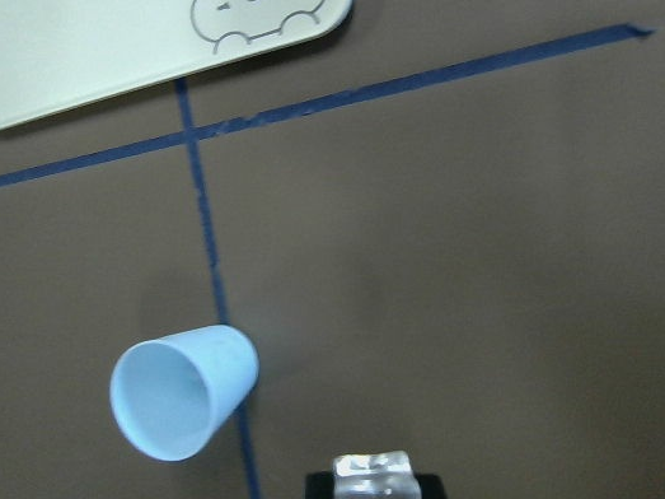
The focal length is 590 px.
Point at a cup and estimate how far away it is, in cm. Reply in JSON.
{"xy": [178, 383], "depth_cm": 42.9}
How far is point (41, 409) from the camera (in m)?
0.51
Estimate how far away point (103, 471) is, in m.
0.49
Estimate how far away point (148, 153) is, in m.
0.47
